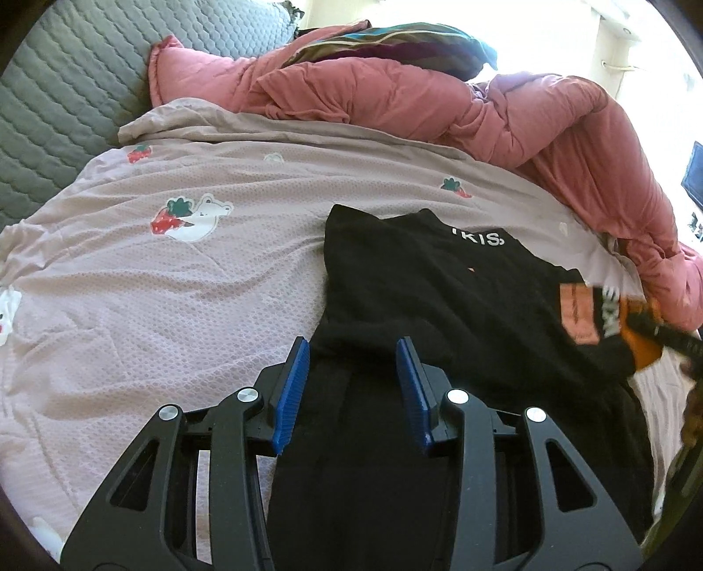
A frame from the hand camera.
Of point (174, 179) and point (388, 381), the lower depth value goes to point (388, 381).
For point (558, 164) versus point (351, 200), closer to the camera is point (351, 200).
From the viewpoint of this photo, point (229, 248) is 0.24 m away.
